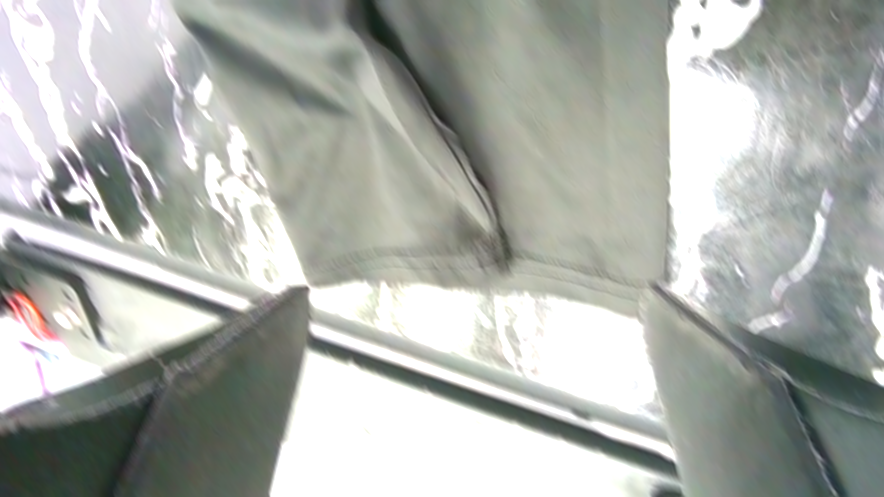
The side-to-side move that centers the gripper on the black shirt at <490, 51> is 0.6 cm to the right.
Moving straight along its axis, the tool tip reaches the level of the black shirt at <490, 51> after 11.2 cm.
